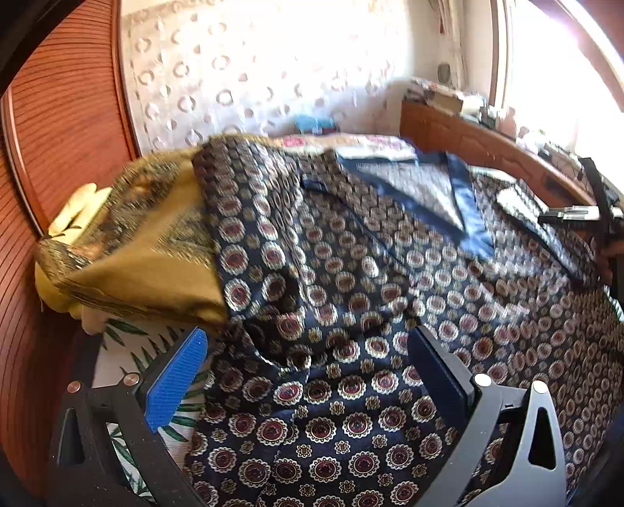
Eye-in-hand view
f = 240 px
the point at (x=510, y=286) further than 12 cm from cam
Yep
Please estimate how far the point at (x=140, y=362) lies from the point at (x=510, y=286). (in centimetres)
30.7 cm
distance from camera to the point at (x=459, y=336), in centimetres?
13.3 cm
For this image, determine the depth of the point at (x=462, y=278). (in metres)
0.170 m
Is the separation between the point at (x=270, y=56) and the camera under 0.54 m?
Nope
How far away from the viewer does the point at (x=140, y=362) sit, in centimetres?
12.9 cm
